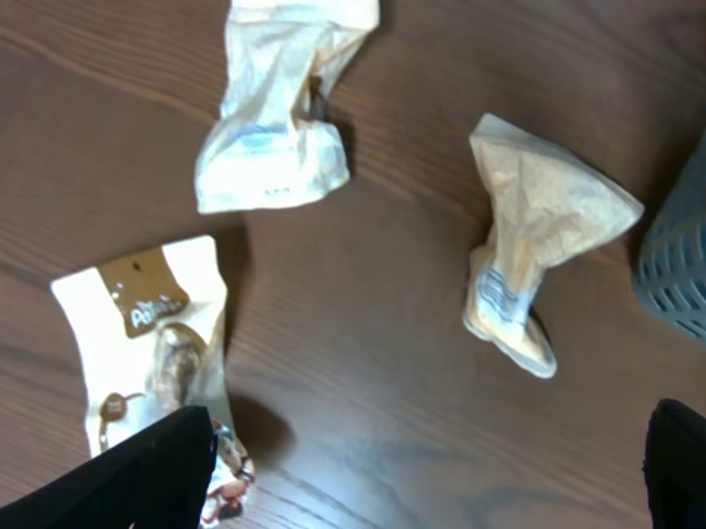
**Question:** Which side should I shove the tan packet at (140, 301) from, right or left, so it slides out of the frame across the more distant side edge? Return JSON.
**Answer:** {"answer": "left"}

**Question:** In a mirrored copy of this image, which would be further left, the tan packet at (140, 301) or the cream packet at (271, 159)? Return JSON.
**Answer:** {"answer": "the cream packet"}

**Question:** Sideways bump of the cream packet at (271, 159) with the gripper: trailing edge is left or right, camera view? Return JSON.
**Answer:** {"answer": "right"}

